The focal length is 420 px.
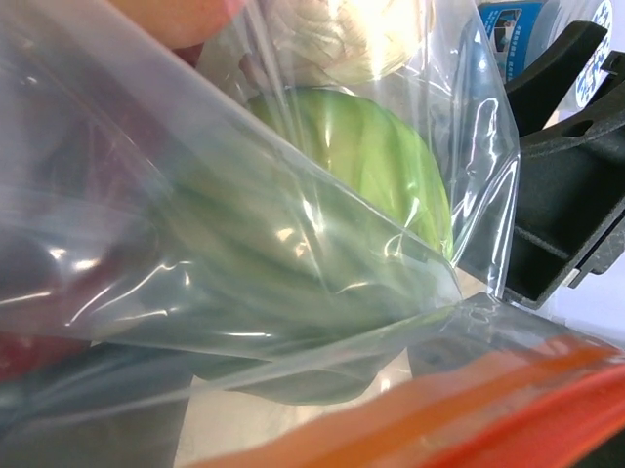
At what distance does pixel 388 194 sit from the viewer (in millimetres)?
132

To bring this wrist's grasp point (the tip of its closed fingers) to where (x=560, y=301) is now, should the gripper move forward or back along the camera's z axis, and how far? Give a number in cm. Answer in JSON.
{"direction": "forward", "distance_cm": 50.0}

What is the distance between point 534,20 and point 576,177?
14.0 centimetres

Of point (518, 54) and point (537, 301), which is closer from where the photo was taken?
point (537, 301)

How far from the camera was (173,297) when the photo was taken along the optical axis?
0.11 meters

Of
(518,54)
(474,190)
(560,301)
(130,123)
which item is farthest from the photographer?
(560,301)

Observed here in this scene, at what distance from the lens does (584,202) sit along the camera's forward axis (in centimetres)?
14.5

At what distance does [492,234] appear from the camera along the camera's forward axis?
0.493 feet

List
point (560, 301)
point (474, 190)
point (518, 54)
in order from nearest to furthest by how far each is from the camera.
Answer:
point (474, 190)
point (518, 54)
point (560, 301)

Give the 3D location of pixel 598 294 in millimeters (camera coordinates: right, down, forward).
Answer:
(419, 89, 597)

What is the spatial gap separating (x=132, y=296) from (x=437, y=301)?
0.09 m

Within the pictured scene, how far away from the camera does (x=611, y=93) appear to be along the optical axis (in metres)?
0.14

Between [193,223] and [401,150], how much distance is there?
0.07 metres

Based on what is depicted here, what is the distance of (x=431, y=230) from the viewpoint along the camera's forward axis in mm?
140

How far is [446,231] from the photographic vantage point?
5.75 inches

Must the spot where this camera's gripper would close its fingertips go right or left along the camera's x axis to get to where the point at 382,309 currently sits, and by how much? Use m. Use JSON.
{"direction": "right", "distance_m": 0.024}

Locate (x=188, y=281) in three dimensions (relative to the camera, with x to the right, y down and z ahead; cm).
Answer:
(-3.3, 1.3, 11.2)

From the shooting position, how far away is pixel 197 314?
0.374 ft

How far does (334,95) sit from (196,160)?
0.144ft

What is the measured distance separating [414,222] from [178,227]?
0.07 meters

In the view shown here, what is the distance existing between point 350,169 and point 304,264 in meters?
0.03

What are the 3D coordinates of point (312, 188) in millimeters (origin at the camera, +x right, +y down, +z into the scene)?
(0, -12, 117)

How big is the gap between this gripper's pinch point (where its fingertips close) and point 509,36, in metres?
0.21

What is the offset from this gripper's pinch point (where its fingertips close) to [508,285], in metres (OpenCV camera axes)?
(0.080, -0.005, 0.015)

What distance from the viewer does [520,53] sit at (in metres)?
0.24

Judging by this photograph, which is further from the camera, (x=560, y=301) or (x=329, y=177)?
(x=560, y=301)

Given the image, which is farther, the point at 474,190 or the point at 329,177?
the point at 474,190
